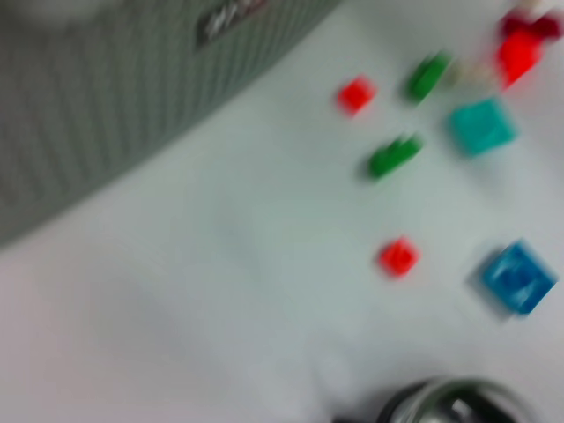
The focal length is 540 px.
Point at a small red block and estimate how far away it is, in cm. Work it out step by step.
Location: (400, 256)
Endpoints: (387, 246), (411, 269)
Span in the image = sqrt((411 - 387)**2 + (269 - 246)**2) = 33 px
Actual span ~ 1.8 cm
Distance from the camera = focal length * actual span / span in the image = 540 * 1.8 / 33 = 29.5 cm
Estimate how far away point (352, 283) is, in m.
0.289
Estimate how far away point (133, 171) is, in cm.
28.2
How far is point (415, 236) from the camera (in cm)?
30.5
